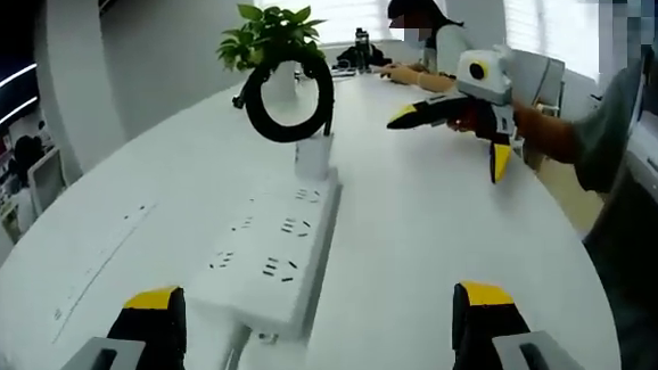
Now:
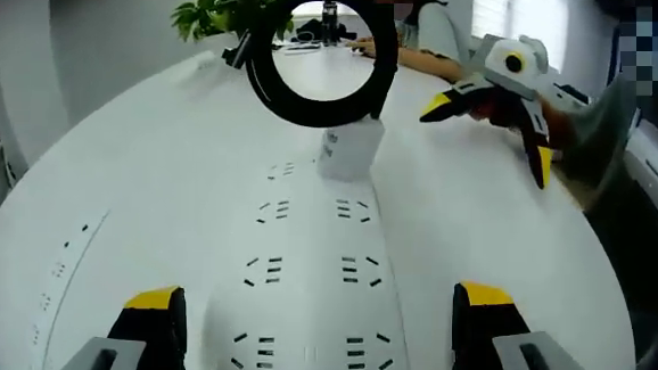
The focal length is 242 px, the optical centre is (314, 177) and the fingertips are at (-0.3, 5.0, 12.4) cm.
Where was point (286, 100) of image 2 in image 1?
[268, 125]
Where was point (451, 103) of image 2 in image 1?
[417, 112]
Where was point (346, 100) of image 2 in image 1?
[308, 122]
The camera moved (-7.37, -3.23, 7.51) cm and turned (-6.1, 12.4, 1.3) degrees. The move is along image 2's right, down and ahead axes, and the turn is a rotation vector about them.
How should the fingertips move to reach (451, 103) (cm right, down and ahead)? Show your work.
Match in image 1: (417, 112)
Lens distortion: too large to triangulate
Depth ~ 25.0 cm
Right of the camera ~ 16.7 cm
Down from the camera ~ -9.1 cm
From the fingertips = (right, down, depth) - fingertips = (16.7, -9.1, 25.0) - (-0.3, 5.0, 12.4) = (17.0, -14.1, 12.6) cm
Would the fingertips close on that exact spot? no
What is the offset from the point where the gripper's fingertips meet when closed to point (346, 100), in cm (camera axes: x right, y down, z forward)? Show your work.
Match in image 1: (308, 122)
Lens distortion: small
Without the rotation = (308, 122) rotated by (6.1, -12.4, -1.3) degrees = (252, 93)
Shift in x = 252 - 346 = -94 px
Pixels from centre = 252 - 314 = -62 px
Depth = (focal length * move right - pixels from centre * move ahead) / shift = (242 * (-7.37) - (-62) * 7.51) / (-94) = (-1783.54 - (-465.62)) / (-94) = -1317.92 / (-94) = 14.0 cm
Right of the camera ~ 2.0 cm
Down from the camera ~ -4.6 cm
From the fingertips = (right, down, depth) - fingertips = (2.0, -4.6, 14.0) - (-0.3, 5.0, 12.4) = (2.3, -9.6, 1.6) cm
Would the fingertips close on that exact spot? no
